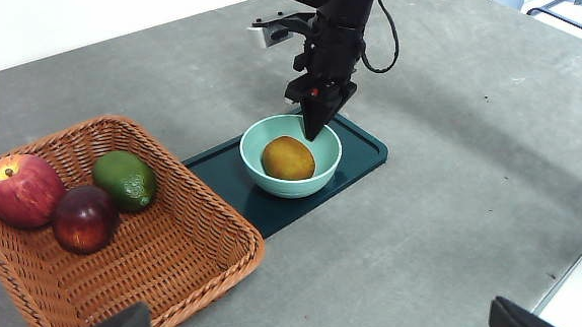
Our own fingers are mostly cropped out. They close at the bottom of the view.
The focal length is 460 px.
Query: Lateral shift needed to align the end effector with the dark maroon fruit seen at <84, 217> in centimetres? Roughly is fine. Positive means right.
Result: -23
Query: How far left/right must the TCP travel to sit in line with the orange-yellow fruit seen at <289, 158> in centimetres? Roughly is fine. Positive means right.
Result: -4
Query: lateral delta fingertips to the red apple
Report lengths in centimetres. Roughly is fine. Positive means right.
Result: -29
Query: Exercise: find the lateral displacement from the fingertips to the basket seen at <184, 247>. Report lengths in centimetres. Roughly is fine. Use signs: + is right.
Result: -15
